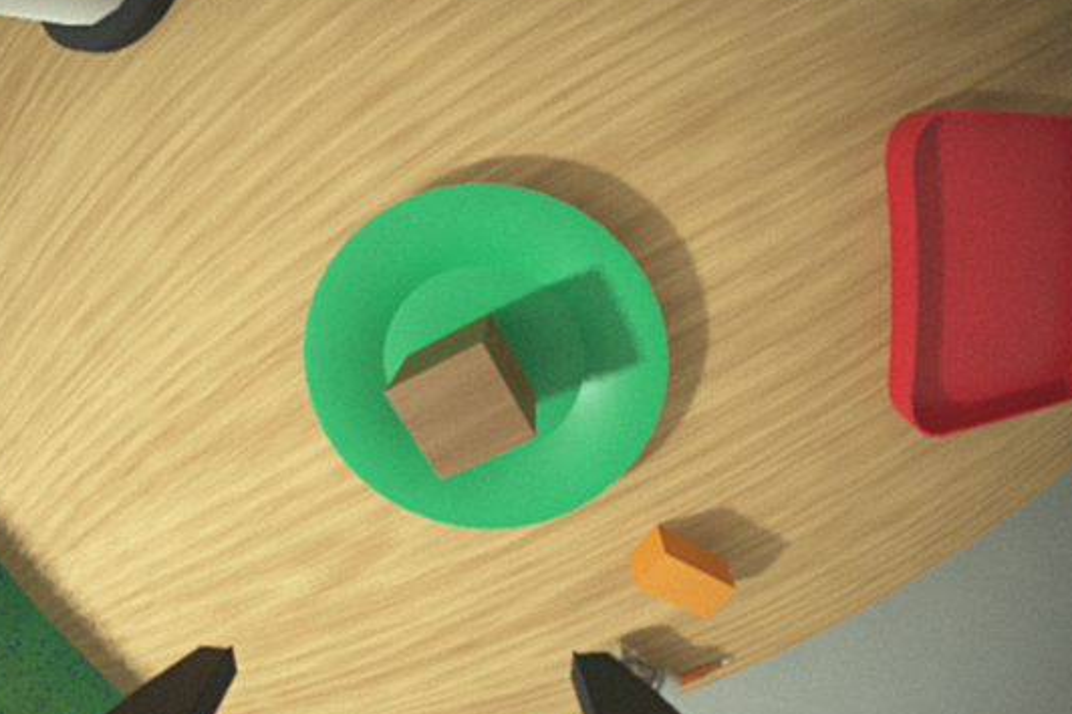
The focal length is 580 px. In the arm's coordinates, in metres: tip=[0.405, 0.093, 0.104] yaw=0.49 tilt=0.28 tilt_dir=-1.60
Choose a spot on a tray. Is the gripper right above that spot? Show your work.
Tray: at (992, 265)
Spot straight below the gripper: (468, 407)
Gap right in the image ~ 0.263 m
Gap up in the image ~ 0.070 m
Image right, in the arm's axes = (cos(yaw), sin(yaw)) = (cos(0.49), sin(0.49)) = (0.882, 0.471)
Image up, in the arm's axes = (-sin(yaw), cos(yaw)) = (-0.471, 0.882)
Move = gap right * image right + gap up * image up = 0.263 * (0.882, 0.471) + 0.070 * (-0.471, 0.882) = (0.199, 0.186) m
Goal = tip + move = (0.405, 0.093) + (0.199, 0.186) = (0.604, 0.279) m
Length of the move = sqrt(0.199**2 + 0.186**2) = 0.272 m
Lined up (within 0.02 m)? 0.272 >= 0.02, so no
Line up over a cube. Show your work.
Cube: at (464, 398)
Spot straight below the gripper: (468, 407)
Gap right in the image ~ -0.002 m
Gap up in the image ~ 0.003 m
Image right, in the arm's axes = (cos(yaw), sin(yaw)) = (cos(0.49), sin(0.49)) = (0.882, 0.471)
Image up, in the arm's axes = (-sin(yaw), cos(yaw)) = (-0.471, 0.882)
Move = gap right * image right + gap up * image up = -0.002 * (0.882, 0.471) + 0.003 * (-0.471, 0.882) = (-0.003, 0.002) m
Goal = tip + move = (0.405, 0.093) + (-0.003, 0.002) = (0.402, 0.095) m
Length of the move = sqrt((-0.003)**2 + 0.002**2) = 0.004 m
Lined up already (within 0.02 m)? 0.004 < 0.02, so yes
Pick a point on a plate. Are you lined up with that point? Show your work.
Plate: at (545, 319)
Spot straight below the gripper: (468, 407)
Gap right in the image ~ 0.028 m
Gap up in the image ~ 0.023 m
Image right, in the arm's axes = (cos(yaw), sin(yaw)) = (cos(0.49), sin(0.49)) = (0.882, 0.471)
Image up, in the arm's axes = (-sin(yaw), cos(yaw)) = (-0.471, 0.882)
Move = gap right * image right + gap up * image up = 0.028 * (0.882, 0.471) + 0.023 * (-0.471, 0.882) = (0.014, 0.033) m
Goal = tip + move = (0.405, 0.093) + (0.014, 0.033) = (0.419, 0.126) m
Length of the move = sqrt(0.014**2 + 0.033**2) = 0.036 m
Lined up (within 0.02 m)? 0.036 >= 0.02, so no
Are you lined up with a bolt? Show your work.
Bolt: at (651, 672)
Spot straight below the gripper: (468, 407)
Gap right in the image ~ 0.106 m
Gap up in the image ~ -0.180 m
Image right, in the arm's axes = (cos(yaw), sin(yaw)) = (cos(0.49), sin(0.49)) = (0.882, 0.471)
Image up, in the arm's axes = (-sin(yaw), cos(yaw)) = (-0.471, 0.882)
Move = gap right * image right + gap up * image up = 0.106 * (0.882, 0.471) + (-0.180) * (-0.471, 0.882) = (0.178, -0.109) m
Goal = tip + move = (0.405, 0.093) + (0.178, -0.109) = (0.583, -0.016) m
Length of the move = sqrt(0.178**2 + (-0.109)**2) = 0.209 m
Lined up (within 0.02 m)? 0.209 >= 0.02, so no
